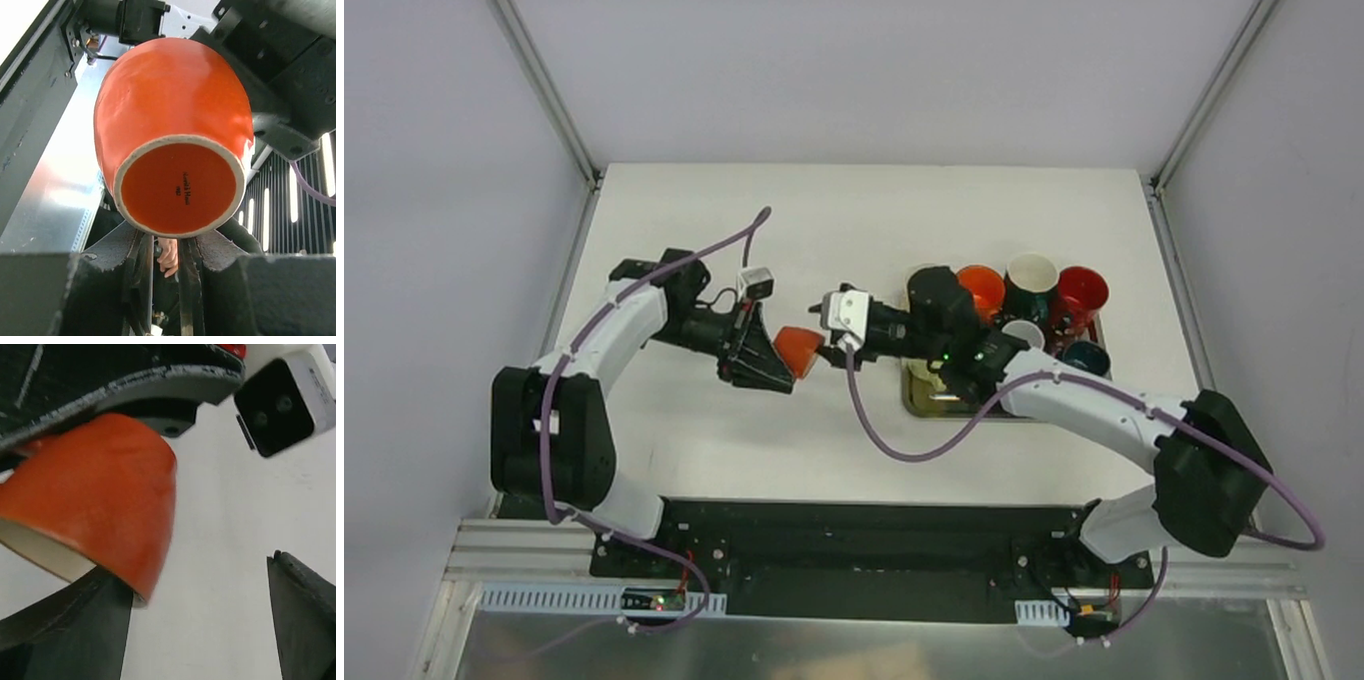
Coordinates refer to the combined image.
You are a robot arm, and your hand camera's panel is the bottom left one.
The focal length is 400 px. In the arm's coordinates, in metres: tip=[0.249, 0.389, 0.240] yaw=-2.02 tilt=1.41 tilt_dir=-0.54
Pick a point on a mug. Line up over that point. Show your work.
Mug: at (87, 507)
Going straight down, the gripper lands at: (83, 656)
Gap right in the picture ~ -0.047 m
Gap up in the picture ~ 0.002 m
Picture right, in the arm's axes = (cos(yaw), sin(yaw)) = (cos(-2.02), sin(-2.02)) = (-0.434, -0.901)
Picture up, in the arm's axes = (-sin(yaw), cos(yaw)) = (0.901, -0.434)
Move = gap right * picture right + gap up * picture up = -0.047 * (-0.434, -0.901) + 0.002 * (0.901, -0.434) = (0.022, 0.041) m
New position = tip + move = (0.249, 0.389) + (0.022, 0.041) = (0.271, 0.430) m
Distance to move = sqrt(0.022**2 + 0.041**2) = 0.047 m
Lined up before moving (within 0.02 m)? 0.047 >= 0.02, so no
